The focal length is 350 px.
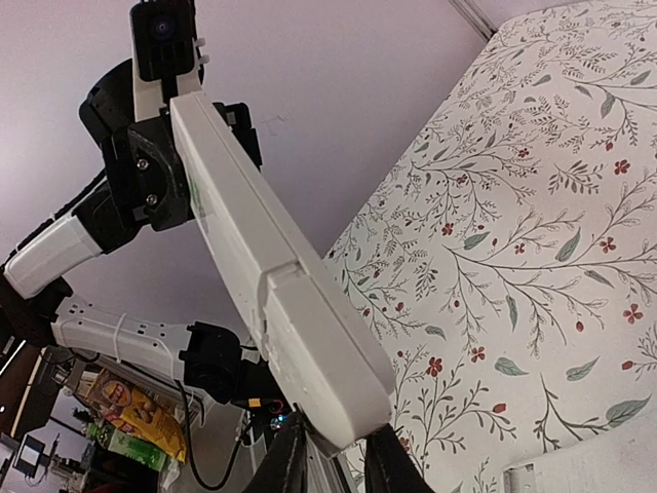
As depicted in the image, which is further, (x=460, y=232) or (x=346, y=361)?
(x=460, y=232)

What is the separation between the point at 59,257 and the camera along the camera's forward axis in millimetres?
301

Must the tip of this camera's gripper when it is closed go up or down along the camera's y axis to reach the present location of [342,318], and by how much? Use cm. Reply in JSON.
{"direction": "up", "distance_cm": 3.6}

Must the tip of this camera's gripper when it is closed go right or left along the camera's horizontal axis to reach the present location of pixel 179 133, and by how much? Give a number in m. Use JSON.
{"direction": "left", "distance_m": 0.061}

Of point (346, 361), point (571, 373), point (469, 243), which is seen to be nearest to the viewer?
point (346, 361)

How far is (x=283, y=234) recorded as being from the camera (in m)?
0.084

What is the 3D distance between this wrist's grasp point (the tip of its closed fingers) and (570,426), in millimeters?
185

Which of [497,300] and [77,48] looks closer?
[497,300]

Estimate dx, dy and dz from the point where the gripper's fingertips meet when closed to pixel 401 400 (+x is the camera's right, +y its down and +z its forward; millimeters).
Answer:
(66, 94, 210)

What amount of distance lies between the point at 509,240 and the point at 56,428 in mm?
4608

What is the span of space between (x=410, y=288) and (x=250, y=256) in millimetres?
331

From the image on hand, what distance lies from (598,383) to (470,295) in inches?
6.01

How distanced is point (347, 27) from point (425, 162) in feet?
0.958

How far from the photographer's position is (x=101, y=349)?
38.4 cm

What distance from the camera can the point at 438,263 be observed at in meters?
0.371

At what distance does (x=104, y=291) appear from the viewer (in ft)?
1.899

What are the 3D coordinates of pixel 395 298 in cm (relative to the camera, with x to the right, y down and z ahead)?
(7.6, 6.2, 40.0)

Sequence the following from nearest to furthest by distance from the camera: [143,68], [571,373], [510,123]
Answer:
[143,68] → [571,373] → [510,123]

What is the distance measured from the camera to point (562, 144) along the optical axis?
0.299 metres

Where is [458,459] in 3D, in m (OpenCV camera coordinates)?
(0.098, 0.164, 0.221)

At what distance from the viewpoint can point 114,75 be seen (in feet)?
0.724

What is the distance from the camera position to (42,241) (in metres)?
0.290

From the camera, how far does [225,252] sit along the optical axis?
106 millimetres

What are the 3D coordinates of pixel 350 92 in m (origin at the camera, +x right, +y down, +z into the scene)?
(0.036, -0.272, 0.589)

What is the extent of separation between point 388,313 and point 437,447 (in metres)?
0.175

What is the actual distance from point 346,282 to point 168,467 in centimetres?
60.9

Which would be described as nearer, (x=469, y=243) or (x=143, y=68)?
(x=143, y=68)
